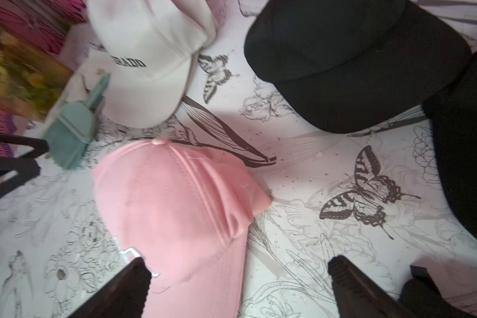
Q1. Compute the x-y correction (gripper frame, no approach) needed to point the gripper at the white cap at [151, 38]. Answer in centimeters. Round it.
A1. Left by 12 centimeters and up by 11 centimeters.

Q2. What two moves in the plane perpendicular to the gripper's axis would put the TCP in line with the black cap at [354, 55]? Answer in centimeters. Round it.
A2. Right by 13 centimeters and up by 9 centimeters.

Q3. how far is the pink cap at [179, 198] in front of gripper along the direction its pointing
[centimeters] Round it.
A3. Around 7 centimeters.

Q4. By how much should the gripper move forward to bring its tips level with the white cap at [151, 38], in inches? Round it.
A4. Around 9 inches.

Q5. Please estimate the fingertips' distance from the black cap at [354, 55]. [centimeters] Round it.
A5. Around 23 centimeters.

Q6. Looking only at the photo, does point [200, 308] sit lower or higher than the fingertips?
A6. Lower.

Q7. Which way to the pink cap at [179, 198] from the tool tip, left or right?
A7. Left.

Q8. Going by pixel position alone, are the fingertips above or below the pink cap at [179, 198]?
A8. Below.

